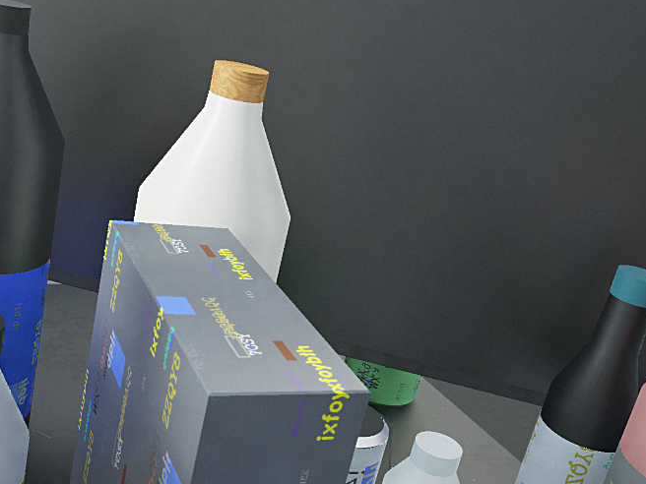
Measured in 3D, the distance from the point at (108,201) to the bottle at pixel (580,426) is 372 mm.
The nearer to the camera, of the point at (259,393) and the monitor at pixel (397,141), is the point at (259,393).
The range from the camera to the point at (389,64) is 599 mm.
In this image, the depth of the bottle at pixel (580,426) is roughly 570 mm.
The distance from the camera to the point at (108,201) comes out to 649 mm.
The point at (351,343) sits 664 mm from the camera.
